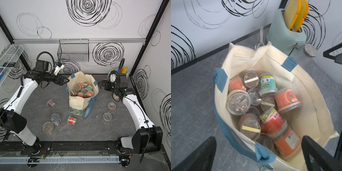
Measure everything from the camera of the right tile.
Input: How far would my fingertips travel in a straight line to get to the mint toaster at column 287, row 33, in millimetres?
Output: about 435 millimetres
